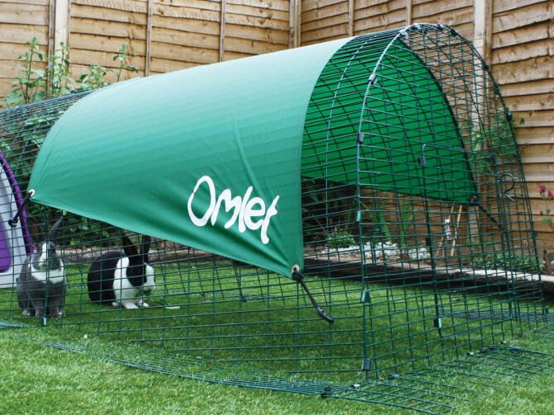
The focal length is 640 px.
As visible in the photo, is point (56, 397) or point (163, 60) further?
point (163, 60)

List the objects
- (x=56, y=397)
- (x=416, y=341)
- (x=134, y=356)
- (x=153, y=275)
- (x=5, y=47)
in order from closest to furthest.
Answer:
1. (x=56, y=397)
2. (x=134, y=356)
3. (x=416, y=341)
4. (x=153, y=275)
5. (x=5, y=47)

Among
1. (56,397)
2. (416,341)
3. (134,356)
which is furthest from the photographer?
(416,341)

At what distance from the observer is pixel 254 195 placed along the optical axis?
192 cm

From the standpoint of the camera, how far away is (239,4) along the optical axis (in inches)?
250

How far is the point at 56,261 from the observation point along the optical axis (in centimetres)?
275

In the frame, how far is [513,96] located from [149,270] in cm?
286

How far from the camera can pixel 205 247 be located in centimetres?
198

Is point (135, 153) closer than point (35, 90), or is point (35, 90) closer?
point (135, 153)

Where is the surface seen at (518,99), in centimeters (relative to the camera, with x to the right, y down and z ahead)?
(166, -75, 450)

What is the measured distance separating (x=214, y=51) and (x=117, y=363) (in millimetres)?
4664

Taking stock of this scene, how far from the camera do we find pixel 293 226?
183cm

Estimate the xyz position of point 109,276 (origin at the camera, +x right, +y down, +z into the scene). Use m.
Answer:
(-0.85, 0.35, 3.17)

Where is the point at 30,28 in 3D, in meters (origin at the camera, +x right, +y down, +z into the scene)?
(-2.10, -1.53, 5.28)

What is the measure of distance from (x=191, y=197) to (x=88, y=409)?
733 mm

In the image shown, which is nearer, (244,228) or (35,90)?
(244,228)

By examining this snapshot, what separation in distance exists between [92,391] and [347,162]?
6.06ft

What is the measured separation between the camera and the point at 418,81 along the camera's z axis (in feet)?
9.41

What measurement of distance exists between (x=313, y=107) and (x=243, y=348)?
1.46 m

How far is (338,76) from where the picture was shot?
2.88 metres

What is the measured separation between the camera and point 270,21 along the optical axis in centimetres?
650

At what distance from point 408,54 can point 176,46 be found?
362 centimetres

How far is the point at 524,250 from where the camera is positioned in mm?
4612
